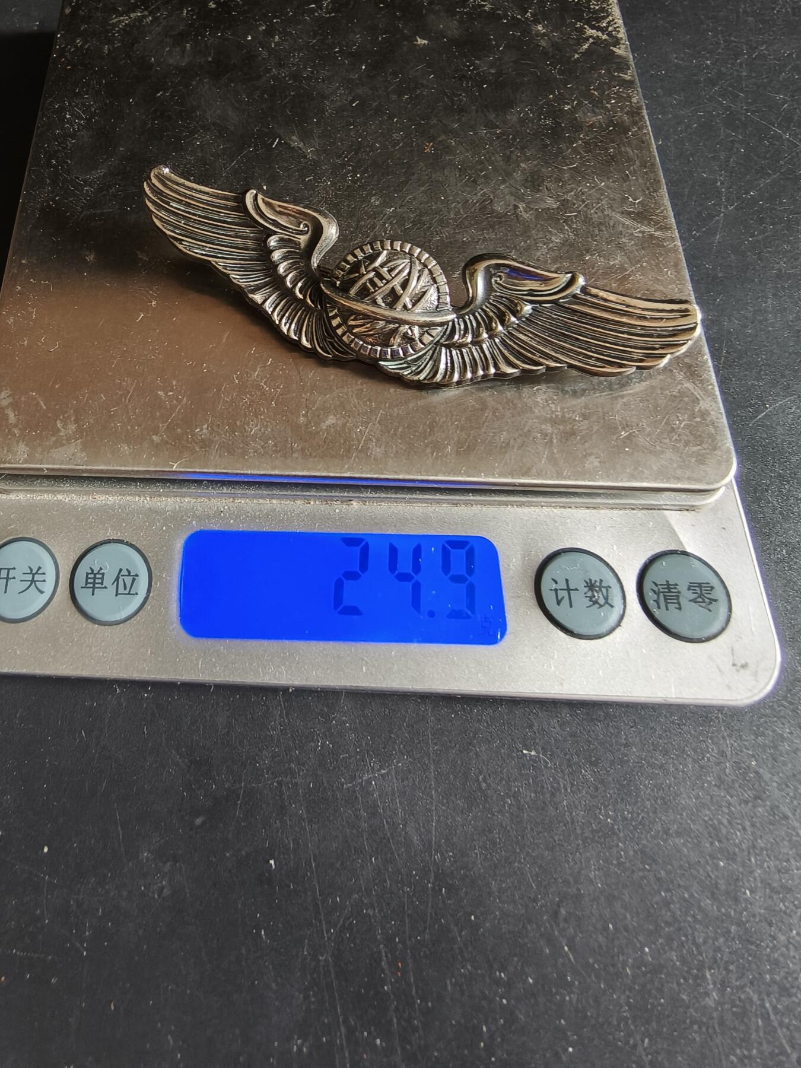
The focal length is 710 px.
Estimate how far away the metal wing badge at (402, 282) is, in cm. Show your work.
Opposite edges: (146, 206), (691, 343)
Physical span ~ 7.6 cm
Span in pixels = sqrt((691 - 146)**2 + (343 - 206)**2) = 562 px
Distance from the camera = focal length * physical span / span in pixels = 710 * 7.6 / 562 = 9.6 cm
